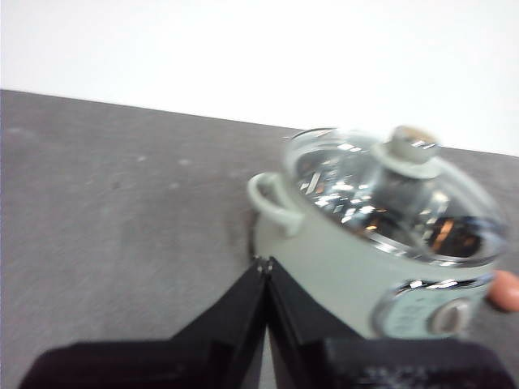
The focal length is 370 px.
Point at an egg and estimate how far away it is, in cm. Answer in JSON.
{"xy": [506, 291], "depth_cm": 46.3}
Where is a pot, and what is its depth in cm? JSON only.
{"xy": [340, 267], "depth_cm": 31.5}
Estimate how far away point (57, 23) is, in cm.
61.7
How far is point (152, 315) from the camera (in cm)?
34.9
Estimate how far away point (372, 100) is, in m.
0.829
